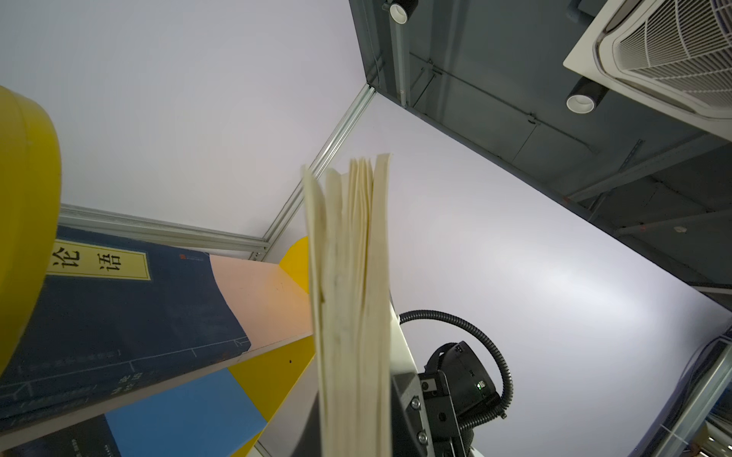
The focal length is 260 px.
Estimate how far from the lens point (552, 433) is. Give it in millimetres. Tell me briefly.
Depth: 602 millimeters.
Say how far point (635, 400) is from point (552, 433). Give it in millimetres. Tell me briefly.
approx 192 millimeters
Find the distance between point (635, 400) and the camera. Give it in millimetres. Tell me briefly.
Approximately 577 millimeters.
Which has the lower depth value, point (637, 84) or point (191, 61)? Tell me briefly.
point (191, 61)
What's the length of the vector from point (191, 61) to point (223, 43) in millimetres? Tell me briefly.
Close to 55 millimeters.
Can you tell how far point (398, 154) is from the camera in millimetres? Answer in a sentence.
It's about 757 millimeters away.
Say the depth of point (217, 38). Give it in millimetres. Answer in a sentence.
It's roughly 373 millimeters from the lens.
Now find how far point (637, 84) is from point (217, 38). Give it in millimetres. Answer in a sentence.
It comes to 2021 millimeters.
